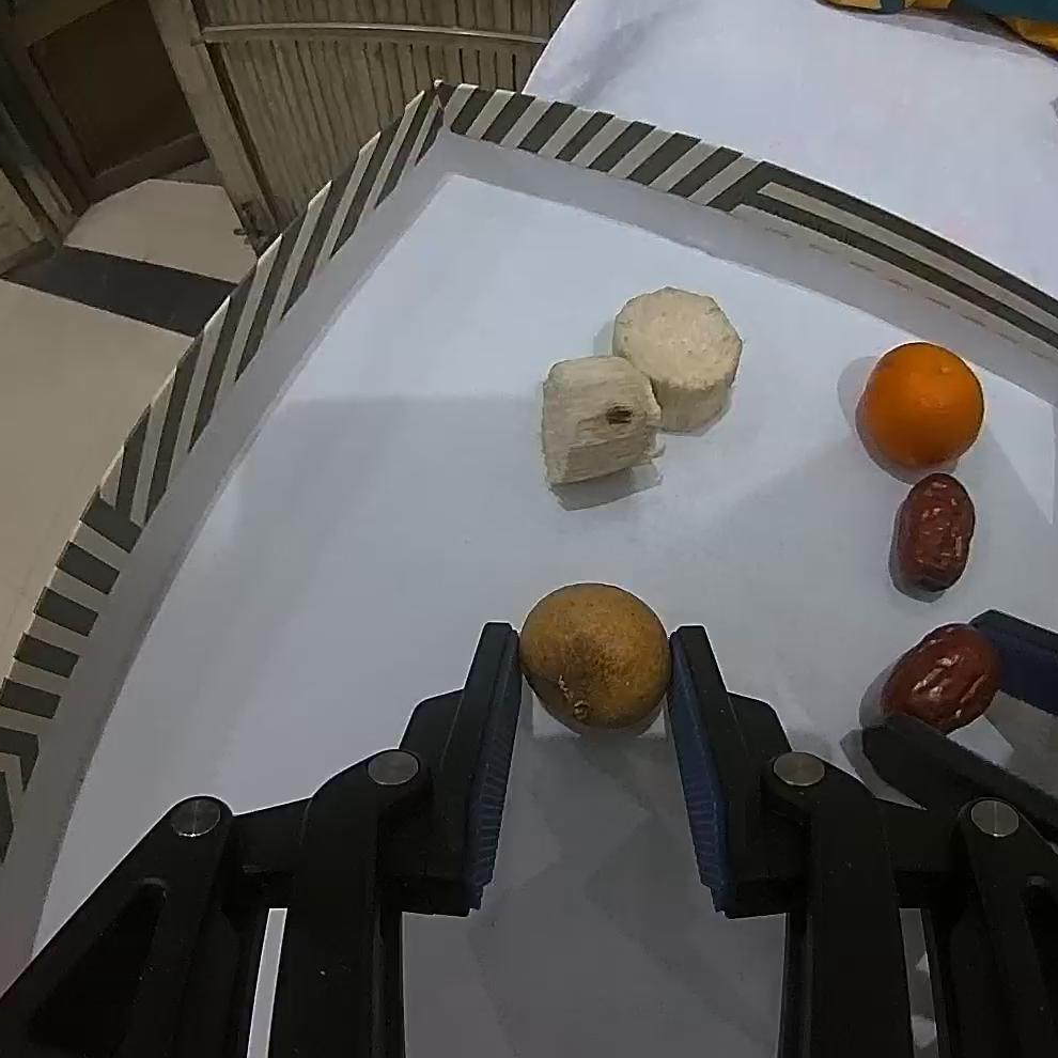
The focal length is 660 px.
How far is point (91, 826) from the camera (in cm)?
10.9
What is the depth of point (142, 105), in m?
1.13
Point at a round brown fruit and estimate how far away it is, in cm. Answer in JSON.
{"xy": [594, 656], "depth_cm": 10.7}
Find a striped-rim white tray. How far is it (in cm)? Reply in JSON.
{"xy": [920, 237], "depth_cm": 15.0}
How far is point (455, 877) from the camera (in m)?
0.07
